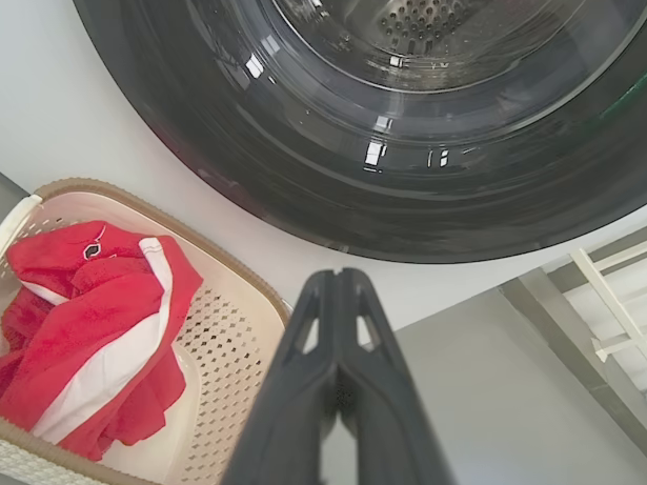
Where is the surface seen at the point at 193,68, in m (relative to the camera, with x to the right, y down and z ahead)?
(-0.096, -0.129, 0.383)

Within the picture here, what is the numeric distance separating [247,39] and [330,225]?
0.540 ft

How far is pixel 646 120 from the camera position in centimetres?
35.5

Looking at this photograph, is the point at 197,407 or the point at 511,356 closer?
the point at 197,407

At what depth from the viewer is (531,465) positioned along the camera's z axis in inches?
46.88

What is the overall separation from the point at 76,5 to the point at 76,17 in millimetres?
43

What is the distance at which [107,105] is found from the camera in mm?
455

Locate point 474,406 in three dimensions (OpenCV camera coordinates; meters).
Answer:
(0.339, 0.366, 1.126)

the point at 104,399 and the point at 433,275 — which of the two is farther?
the point at 433,275

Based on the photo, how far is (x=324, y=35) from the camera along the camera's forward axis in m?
0.42

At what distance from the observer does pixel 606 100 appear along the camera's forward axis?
0.36 meters

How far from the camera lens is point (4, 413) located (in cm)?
37.0

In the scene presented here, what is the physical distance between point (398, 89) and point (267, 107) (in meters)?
0.11

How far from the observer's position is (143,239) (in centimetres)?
45.1

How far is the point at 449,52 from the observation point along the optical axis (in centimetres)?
41.2

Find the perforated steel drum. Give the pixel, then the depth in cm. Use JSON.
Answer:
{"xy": [421, 23], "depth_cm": 40.6}

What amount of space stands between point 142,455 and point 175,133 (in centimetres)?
32.6
